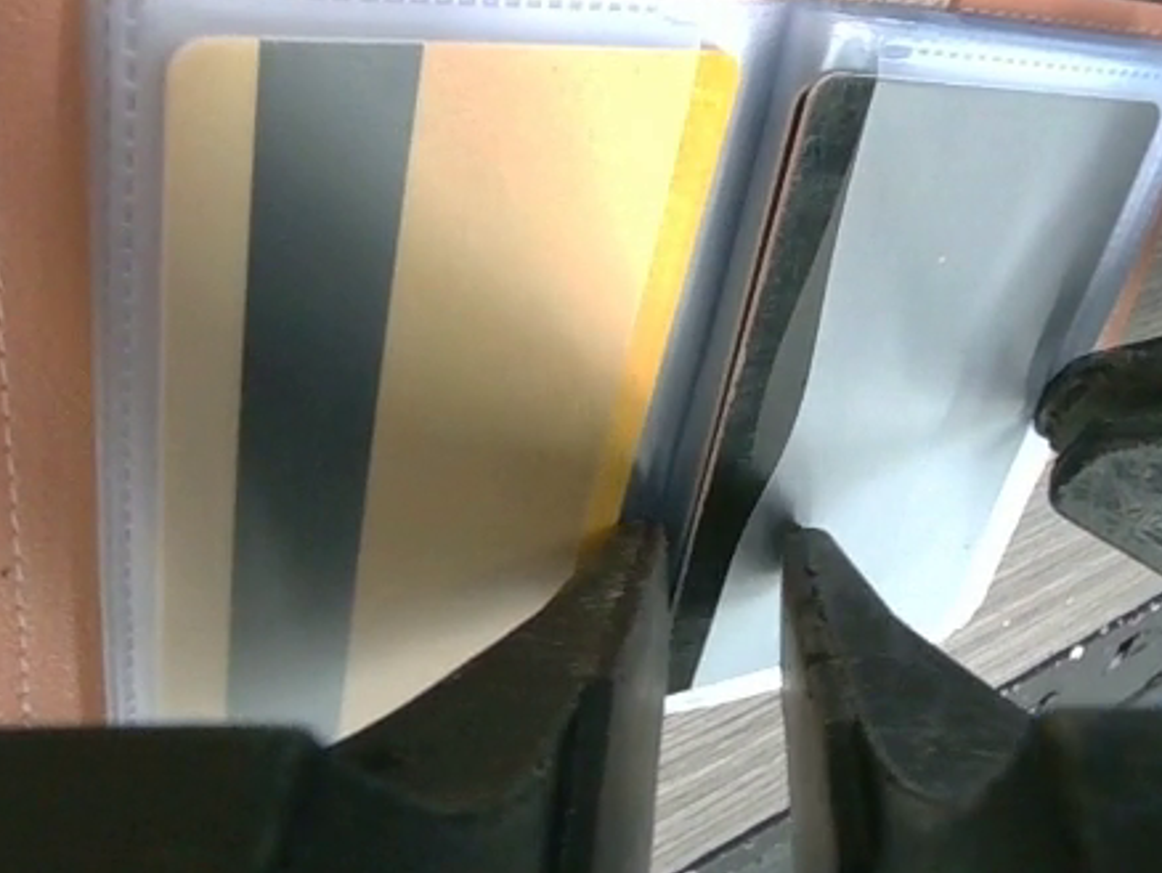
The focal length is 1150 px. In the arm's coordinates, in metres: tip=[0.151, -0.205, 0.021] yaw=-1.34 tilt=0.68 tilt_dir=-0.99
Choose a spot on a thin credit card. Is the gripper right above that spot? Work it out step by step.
Thin credit card: at (436, 195)
Spot straight below the gripper: (692, 515)
Gap right in the picture ≈ -0.028 m
Gap up in the picture ≈ 0.056 m
Picture right, in the arm's axes = (cos(yaw), sin(yaw)) = (cos(-1.34), sin(-1.34)) = (0.229, -0.973)
Picture up, in the arm's axes = (-sin(yaw), cos(yaw)) = (0.973, 0.229)
Move = gap right × picture right + gap up × picture up = -0.028 × (0.229, -0.973) + 0.056 × (0.973, 0.229) = (0.048, 0.040) m
Target = tip + move = (0.151, -0.205) + (0.048, 0.040) = (0.199, -0.165) m
Length of the move = √(0.048² + 0.040²) = 0.062 m
Lined up (within 0.02 m)? 0.062 ≥ 0.02, so no
